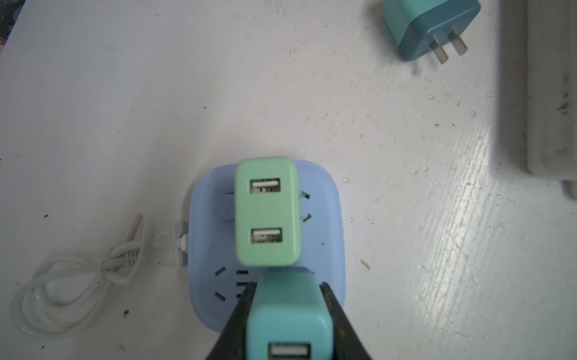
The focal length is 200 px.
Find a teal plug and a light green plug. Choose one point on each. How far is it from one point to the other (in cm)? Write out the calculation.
Teal plug: at (289, 324), depth ≈ 6.0 cm
Light green plug: at (267, 186), depth ≈ 8.1 cm
Gap across the image ≈ 3.8 cm
Depth gap = 8.1 - 6.0 = 2.1 cm
Total distance = √(gap across the image² + depth gap²) = √(3.8² + 2.1²) = 4.3 cm
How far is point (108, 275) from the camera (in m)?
0.15
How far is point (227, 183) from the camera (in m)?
0.13
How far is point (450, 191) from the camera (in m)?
0.14
